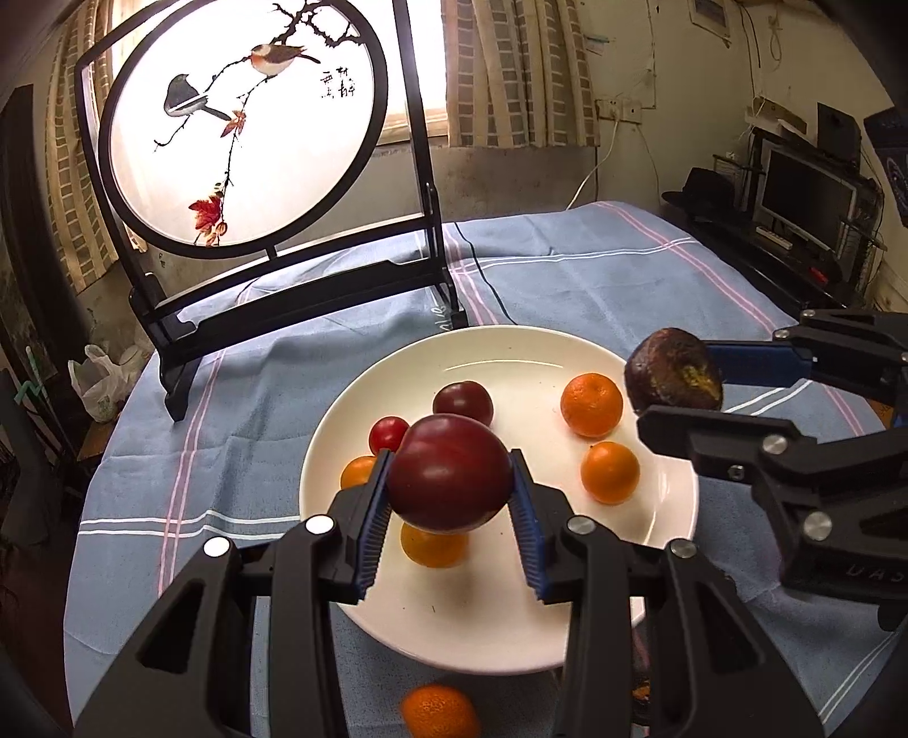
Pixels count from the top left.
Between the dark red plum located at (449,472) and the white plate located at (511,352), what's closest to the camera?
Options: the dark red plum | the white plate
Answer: the dark red plum
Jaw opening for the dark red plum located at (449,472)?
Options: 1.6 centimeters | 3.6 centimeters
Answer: 3.6 centimeters
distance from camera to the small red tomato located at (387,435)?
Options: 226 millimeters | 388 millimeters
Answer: 226 millimeters
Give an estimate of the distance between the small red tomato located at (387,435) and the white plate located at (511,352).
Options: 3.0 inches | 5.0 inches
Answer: 5.0 inches
